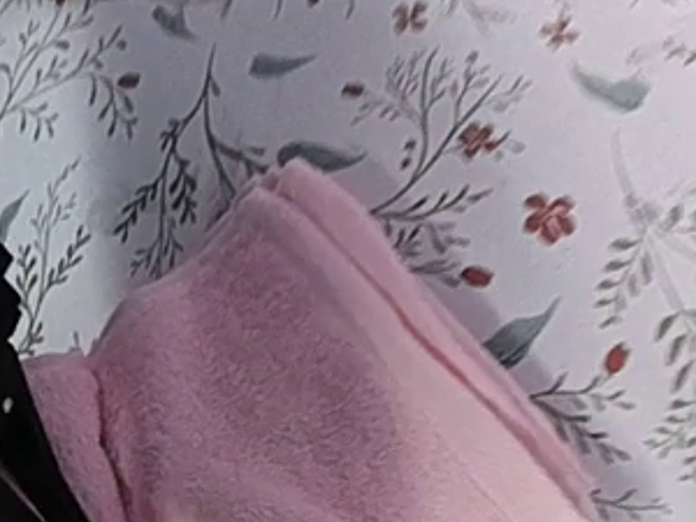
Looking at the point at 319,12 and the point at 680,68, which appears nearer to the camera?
the point at 680,68

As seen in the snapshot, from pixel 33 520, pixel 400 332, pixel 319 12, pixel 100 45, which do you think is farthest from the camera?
pixel 100 45

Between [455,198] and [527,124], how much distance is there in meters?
0.035

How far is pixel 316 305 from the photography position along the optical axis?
237mm

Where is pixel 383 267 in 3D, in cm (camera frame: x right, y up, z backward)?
(1.1, -0.2, -23.4)

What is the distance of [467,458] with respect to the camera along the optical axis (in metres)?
0.207

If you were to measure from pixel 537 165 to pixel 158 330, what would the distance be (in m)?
0.131

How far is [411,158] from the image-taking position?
0.261 meters

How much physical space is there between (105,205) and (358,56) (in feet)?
0.367

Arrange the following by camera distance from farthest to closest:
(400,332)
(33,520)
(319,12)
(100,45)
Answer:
(100,45), (319,12), (400,332), (33,520)

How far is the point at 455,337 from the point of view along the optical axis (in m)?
0.221

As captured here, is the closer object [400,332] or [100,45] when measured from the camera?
[400,332]

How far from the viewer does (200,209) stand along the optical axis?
0.280m

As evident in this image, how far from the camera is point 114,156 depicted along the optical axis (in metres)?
0.303

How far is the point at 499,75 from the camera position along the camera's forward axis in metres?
0.261

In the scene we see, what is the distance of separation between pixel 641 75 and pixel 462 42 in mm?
63

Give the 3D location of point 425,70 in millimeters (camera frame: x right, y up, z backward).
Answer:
(28, 66, -271)

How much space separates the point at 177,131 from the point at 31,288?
8.5 cm

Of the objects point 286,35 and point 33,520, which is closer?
point 33,520

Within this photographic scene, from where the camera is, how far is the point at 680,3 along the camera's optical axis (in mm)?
249

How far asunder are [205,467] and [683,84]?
193mm

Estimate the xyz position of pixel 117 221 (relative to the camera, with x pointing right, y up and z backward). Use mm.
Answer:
(-87, 16, -291)

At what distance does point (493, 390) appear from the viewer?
211mm
